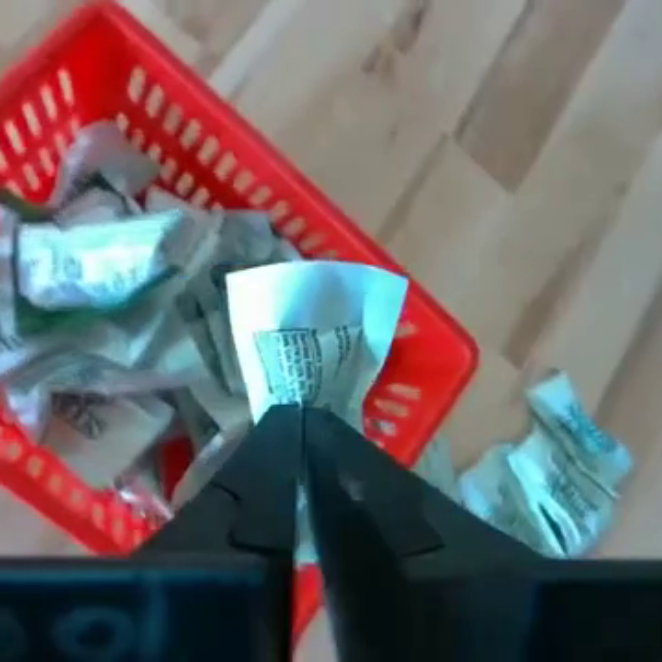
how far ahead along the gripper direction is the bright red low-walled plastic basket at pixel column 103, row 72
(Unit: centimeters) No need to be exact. 9 centimeters
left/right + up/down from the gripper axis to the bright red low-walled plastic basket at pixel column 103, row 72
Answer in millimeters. Left by 53 millimeters, then up by 68 millimeters
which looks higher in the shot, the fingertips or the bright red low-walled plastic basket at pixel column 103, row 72 The bright red low-walled plastic basket at pixel column 103, row 72
